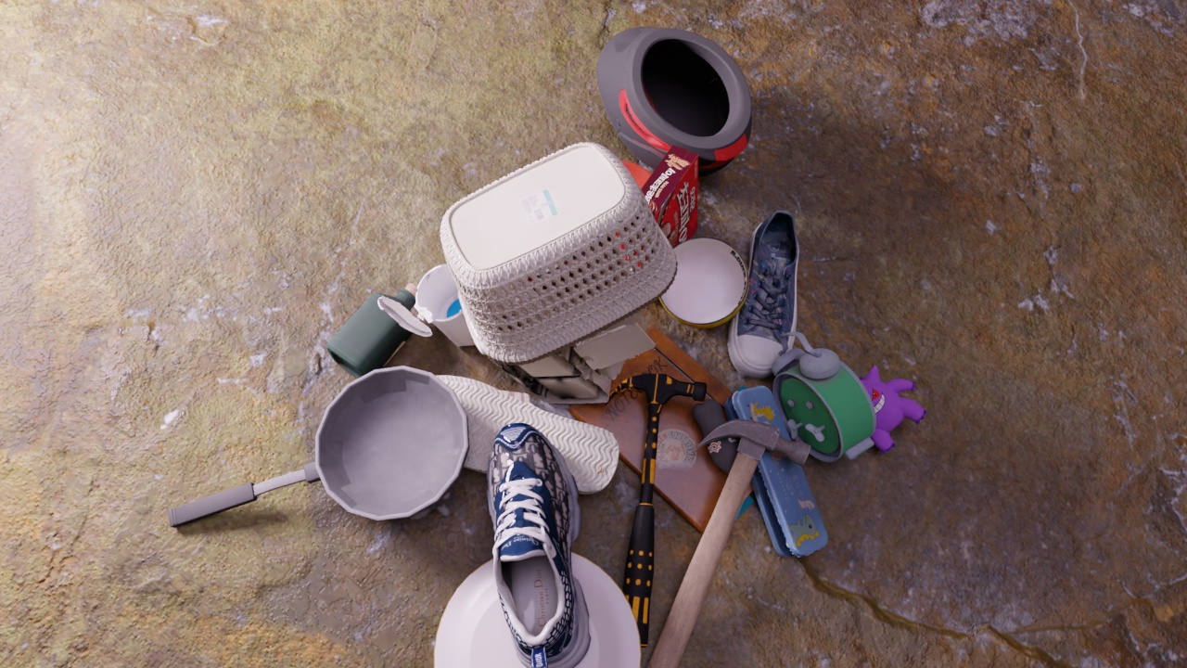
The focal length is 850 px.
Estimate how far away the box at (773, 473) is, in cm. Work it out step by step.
Endpoints: (743, 388), (806, 556)
Physical size: about 21.6 cm
Size in pixels = sqrt((806 - 743)^2 + (556 - 388)^2) = 179 px
Distance = focal length * physical size / size in pixels = 850 * 21.6 / 179 = 102.6 cm
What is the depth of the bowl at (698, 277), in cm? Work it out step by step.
Endpoints: (703, 237), (703, 328)
Physical size: about 11.8 cm
Size in pixels = 328 - 237 = 91 px
Distance = focal length * physical size / size in pixels = 850 * 11.8 / 91 = 110.2 cm
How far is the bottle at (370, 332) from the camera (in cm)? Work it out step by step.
Endpoints: (411, 293), (343, 368)
Physical size: about 12.5 cm
Size in pixels = sqrt((411 - 343)^2 + (368 - 293)^2) = 101 px
Distance = focal length * physical size / size in pixels = 850 * 12.5 / 101 = 105.2 cm
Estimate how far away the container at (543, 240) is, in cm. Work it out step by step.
Endpoints: (460, 300), (648, 205)
Physical size: about 22.7 cm
Size in pixels = sqrt((648 - 460)^2 + (300 - 205)^2) = 211 px
Distance = focal length * physical size / size in pixels = 850 * 22.7 / 211 = 91.4 cm
